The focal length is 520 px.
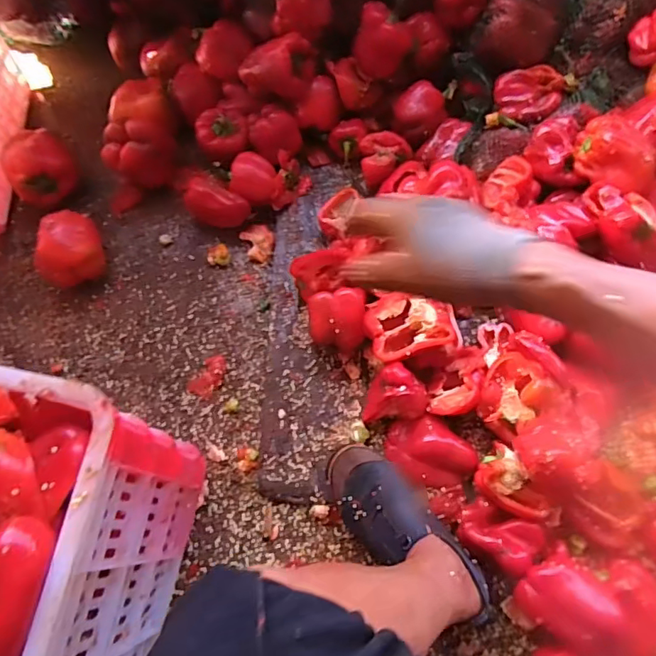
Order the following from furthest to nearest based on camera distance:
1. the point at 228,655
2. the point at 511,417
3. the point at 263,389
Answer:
the point at 263,389, the point at 511,417, the point at 228,655

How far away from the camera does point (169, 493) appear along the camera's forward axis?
572 mm

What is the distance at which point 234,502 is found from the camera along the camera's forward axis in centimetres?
66.2

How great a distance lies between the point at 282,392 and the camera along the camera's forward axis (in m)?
0.700

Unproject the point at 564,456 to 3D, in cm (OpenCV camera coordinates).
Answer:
(25.0, 13.7, 55.3)

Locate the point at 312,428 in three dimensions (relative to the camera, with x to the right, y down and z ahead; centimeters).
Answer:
(-2.0, 13.0, 67.7)

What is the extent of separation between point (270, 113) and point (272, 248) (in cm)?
20.1

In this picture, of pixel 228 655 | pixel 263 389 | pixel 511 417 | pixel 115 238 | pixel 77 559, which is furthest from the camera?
pixel 115 238

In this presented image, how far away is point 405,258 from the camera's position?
0.362m

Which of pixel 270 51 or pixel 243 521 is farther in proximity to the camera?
pixel 270 51

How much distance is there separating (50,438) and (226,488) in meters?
0.282

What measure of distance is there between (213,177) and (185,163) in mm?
104

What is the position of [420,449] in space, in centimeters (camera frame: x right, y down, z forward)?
(11.3, 14.9, 64.0)

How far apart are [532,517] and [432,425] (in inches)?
5.88

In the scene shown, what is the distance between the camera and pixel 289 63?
71.6cm

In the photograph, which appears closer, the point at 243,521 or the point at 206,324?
the point at 243,521

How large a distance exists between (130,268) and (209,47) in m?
0.354

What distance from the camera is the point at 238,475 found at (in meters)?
0.672

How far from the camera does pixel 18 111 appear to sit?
88.9cm

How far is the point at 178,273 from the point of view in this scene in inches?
31.03

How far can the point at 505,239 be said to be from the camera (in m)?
0.311

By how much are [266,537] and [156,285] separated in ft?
1.292

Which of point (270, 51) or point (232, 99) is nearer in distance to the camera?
point (270, 51)
